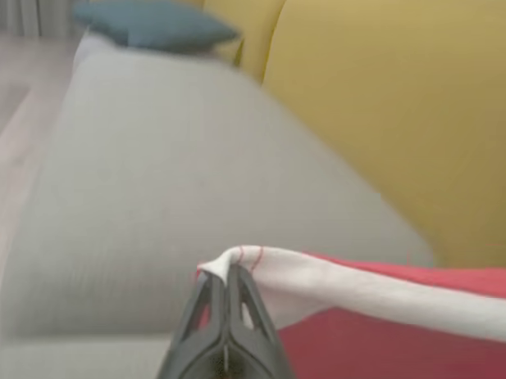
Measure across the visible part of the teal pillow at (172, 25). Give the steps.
Real size ~ 59.7 cm
Endpoints: (73, 13), (237, 33)
Apparent size = sqrt((237 - 73)**2 + (33 - 13)**2) = 165 px
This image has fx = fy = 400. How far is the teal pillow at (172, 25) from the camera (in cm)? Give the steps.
Depth = focal length * real size / apparent size = 400 * 59.7 / 165 = 144.7 cm
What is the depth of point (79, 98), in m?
0.805
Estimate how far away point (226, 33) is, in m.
1.461
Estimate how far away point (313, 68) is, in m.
1.020
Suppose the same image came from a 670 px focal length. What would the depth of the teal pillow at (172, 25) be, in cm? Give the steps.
Depth = focal length * real size / apparent size = 670 * 59.7 / 165 = 242.4 cm
